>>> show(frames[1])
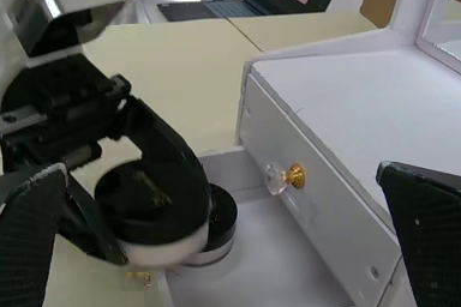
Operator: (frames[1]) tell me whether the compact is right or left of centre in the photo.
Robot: left
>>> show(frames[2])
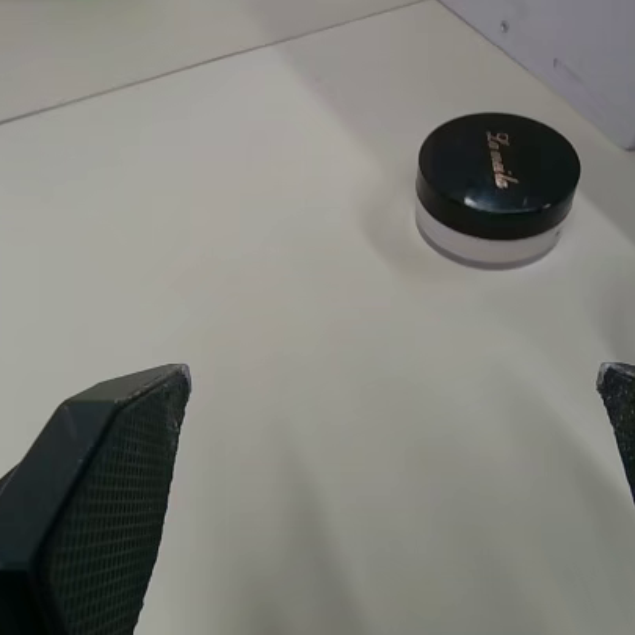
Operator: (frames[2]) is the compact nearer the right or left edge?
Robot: right
